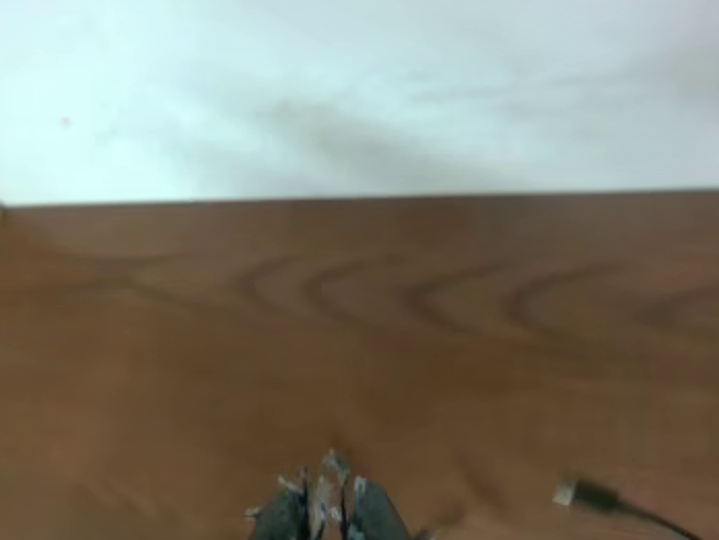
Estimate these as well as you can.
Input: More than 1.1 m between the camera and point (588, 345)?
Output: No.
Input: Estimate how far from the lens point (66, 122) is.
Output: 0.700 m.
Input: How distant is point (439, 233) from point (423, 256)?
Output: 0.027 m.
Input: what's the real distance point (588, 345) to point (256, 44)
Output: 0.344 m.
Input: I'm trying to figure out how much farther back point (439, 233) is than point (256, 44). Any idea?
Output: 0.125 m.
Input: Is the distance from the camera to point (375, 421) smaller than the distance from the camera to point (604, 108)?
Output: No.
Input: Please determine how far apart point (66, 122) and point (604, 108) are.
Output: 0.530 m.
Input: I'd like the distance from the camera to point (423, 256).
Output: 0.631 m.
